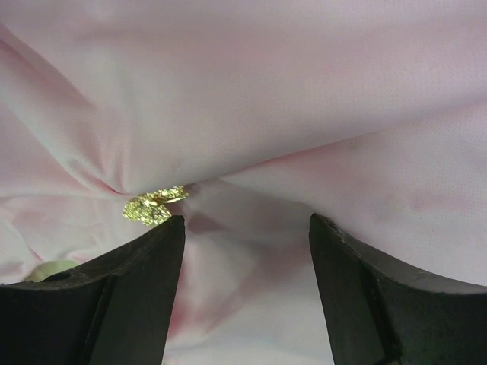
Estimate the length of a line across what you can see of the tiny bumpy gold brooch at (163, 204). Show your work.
Actual size ≈ 3.4 cm
Edges: (126, 217), (185, 198)
Size in pixels = √((185 − 126)² + (217 − 198)²) = 62 px
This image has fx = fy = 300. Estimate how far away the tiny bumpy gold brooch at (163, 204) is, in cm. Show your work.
Distance from the camera = focal length × actual size ÷ size in pixels = 300 × 3.4 ÷ 62 = 16.5 cm
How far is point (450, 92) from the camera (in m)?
0.117
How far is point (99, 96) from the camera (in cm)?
14.3
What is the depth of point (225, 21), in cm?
12.2
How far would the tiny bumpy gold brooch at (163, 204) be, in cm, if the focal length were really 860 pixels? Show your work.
Distance from the camera = focal length × actual size ÷ size in pixels = 860 × 3.4 ÷ 62 = 47.2 cm
